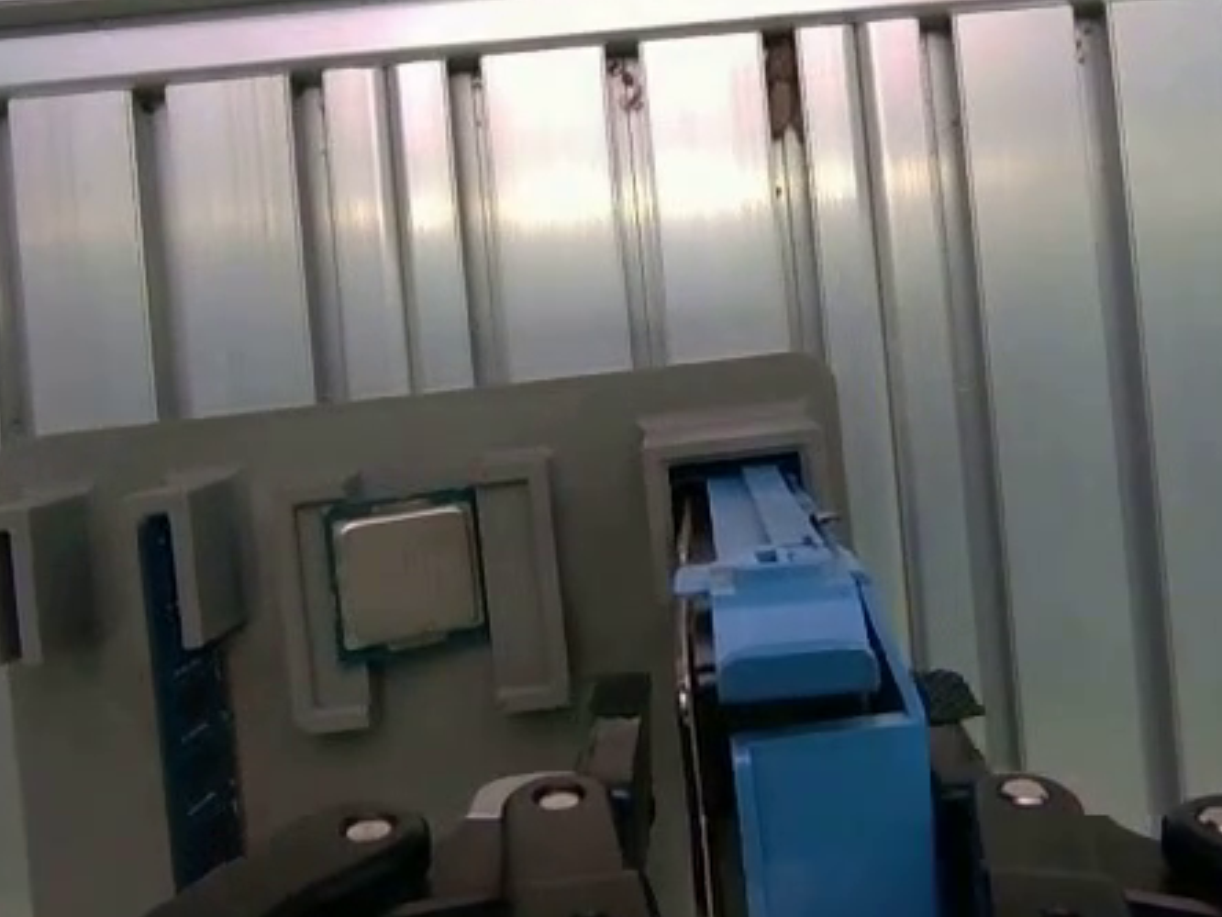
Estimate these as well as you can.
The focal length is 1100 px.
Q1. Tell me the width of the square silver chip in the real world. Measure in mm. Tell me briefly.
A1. Probably around 32 mm.

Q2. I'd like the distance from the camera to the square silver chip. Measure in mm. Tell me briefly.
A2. About 254 mm from the camera.

